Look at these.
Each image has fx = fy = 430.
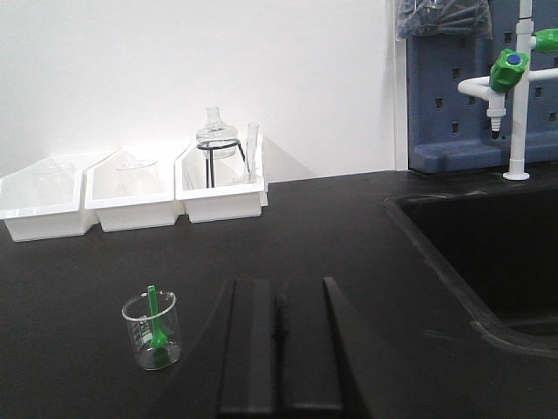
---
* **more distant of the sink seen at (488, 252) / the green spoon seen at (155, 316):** the sink
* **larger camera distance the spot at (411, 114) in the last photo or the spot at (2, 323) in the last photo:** the spot at (411, 114) in the last photo
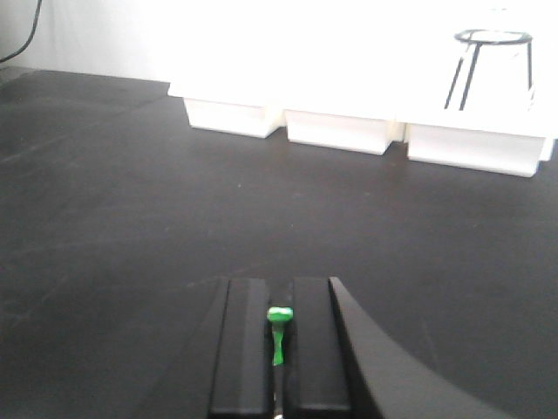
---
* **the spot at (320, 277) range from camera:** 34 cm
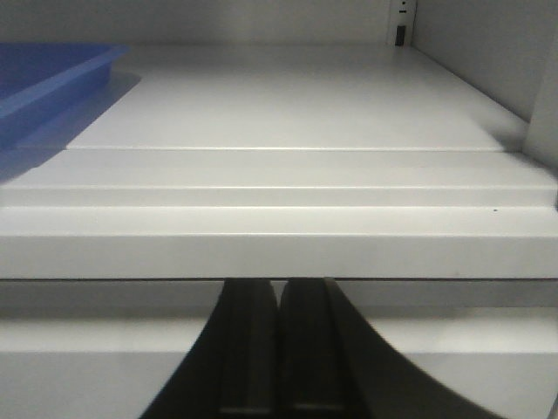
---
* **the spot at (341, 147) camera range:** 25 cm
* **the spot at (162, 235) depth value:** 19 cm
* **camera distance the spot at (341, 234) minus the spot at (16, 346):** -4 cm
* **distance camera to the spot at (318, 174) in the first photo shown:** 97 cm
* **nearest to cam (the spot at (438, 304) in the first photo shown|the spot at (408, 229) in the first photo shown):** the spot at (438, 304) in the first photo shown
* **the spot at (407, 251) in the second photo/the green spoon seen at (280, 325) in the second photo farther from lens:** the spot at (407, 251) in the second photo
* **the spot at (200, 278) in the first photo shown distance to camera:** 57 cm
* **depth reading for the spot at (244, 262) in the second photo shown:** 36 cm
